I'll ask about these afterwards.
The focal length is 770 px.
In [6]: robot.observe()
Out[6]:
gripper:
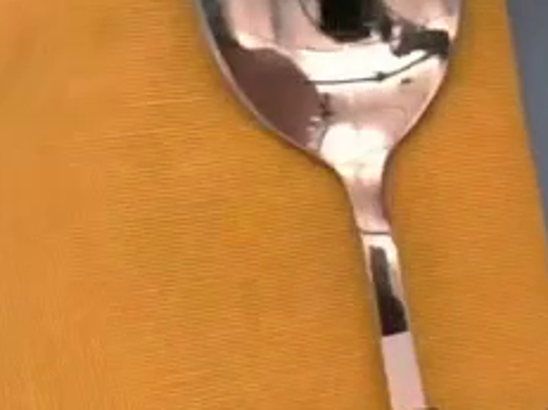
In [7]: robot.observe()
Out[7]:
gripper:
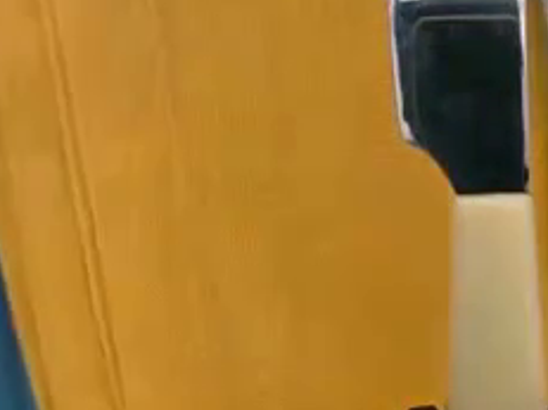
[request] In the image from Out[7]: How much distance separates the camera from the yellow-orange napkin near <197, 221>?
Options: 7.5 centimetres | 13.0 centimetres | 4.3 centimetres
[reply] 13.0 centimetres
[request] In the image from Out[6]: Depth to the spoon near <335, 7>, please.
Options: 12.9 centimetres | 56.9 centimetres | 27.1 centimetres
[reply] 12.9 centimetres
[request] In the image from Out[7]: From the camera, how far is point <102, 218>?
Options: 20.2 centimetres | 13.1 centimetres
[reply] 13.1 centimetres
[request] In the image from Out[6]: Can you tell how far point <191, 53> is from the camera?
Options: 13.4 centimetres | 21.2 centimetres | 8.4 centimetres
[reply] 13.4 centimetres
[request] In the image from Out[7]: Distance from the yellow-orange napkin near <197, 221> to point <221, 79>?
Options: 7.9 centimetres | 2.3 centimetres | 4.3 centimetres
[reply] 2.3 centimetres
